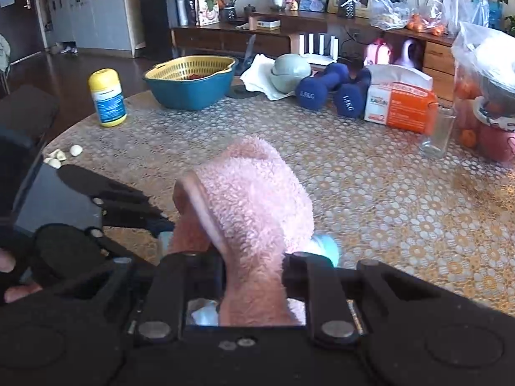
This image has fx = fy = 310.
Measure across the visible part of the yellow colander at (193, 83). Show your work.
Physical size: about 17.1 cm
Edges: (146, 83), (230, 83)
Size in pixels = 230 - 146 = 84 px
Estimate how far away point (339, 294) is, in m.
0.070
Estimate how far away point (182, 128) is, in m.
0.555
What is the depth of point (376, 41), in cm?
160.1
